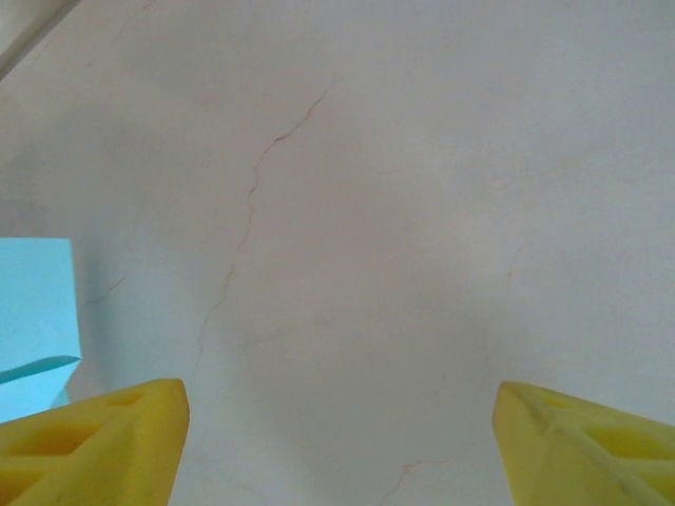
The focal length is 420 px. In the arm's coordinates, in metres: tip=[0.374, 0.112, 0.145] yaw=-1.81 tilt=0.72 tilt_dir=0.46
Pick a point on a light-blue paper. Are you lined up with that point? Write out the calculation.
Light-blue paper: at (34, 306)
Spot straight below the gripper: (468, 335)
Offset right in the image ≈ -0.292 m
Offset up in the image ≈ 0.007 m
Image right, in the arm's axes = (cos(yaw), sin(yaw)) = (cos(-1.81), sin(-1.81)) = (-0.237, -0.972)
Image up, in the arm's axes = (-sin(yaw), cos(yaw)) = (0.972, -0.237)
Move = offset right × image right + offset up × image up = -0.292 × (-0.237, -0.972) + 0.007 × (0.972, -0.237) = (0.076, 0.282) m
Goal = tip + move = (0.374, 0.112) + (0.076, 0.282) = (0.450, 0.394) m
Length of the move = √(0.076² + 0.282²) = 0.292 m
Lined up (within 0.02 m)? 0.292 ≥ 0.02, so no
